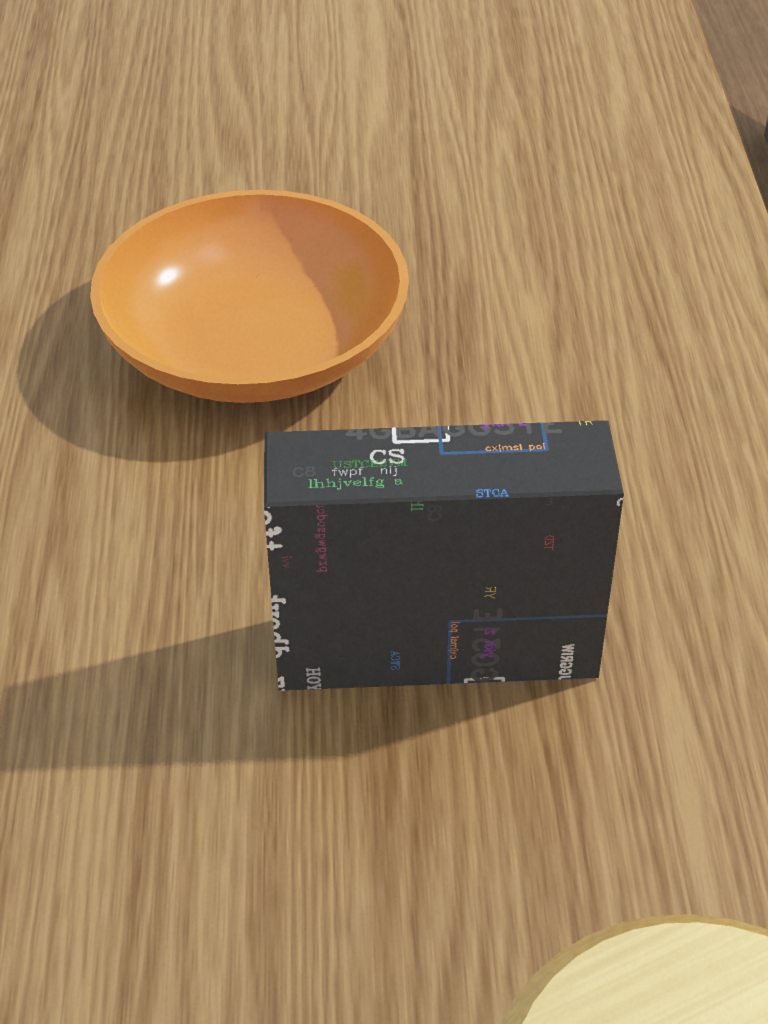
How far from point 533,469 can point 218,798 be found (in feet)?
0.40

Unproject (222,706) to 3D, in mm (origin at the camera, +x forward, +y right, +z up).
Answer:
(458, -45, -54)

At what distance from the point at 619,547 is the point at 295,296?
157 millimetres

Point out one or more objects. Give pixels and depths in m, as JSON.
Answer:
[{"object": "box", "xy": [440, 553], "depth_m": 0.424}]

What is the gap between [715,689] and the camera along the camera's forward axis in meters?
0.46

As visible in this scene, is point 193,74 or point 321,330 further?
point 193,74

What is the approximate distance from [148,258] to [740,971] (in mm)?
370

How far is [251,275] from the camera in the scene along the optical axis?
58.9 centimetres

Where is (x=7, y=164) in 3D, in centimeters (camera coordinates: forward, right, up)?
(64.9, -14.8, 13.7)

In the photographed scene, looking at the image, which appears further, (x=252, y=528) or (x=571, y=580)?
(x=252, y=528)

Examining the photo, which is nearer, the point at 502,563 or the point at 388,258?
the point at 502,563

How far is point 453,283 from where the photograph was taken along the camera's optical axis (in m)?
0.59

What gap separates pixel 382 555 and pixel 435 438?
0.03 metres

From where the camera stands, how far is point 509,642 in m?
0.45

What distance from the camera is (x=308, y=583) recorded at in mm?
430

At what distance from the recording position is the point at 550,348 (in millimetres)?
567

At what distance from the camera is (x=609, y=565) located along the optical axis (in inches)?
16.95

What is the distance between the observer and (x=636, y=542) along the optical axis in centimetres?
50.2
